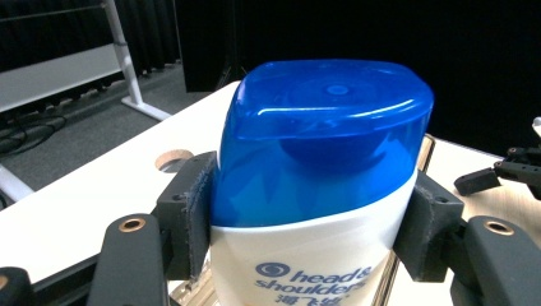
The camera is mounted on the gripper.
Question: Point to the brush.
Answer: Not in frame

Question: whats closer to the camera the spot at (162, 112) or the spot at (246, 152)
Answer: spot at (246, 152)

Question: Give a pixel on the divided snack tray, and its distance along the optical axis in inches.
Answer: Not in view

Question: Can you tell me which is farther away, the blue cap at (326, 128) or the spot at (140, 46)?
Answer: spot at (140, 46)

